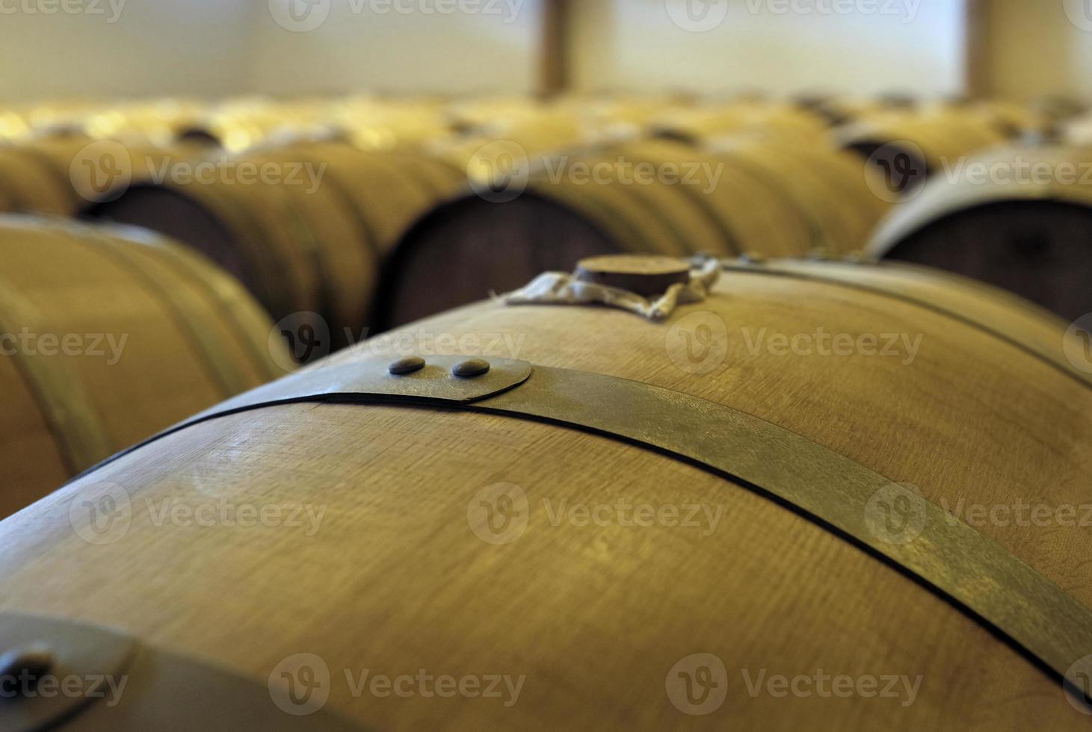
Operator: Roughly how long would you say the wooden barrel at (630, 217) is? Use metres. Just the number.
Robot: 0.85
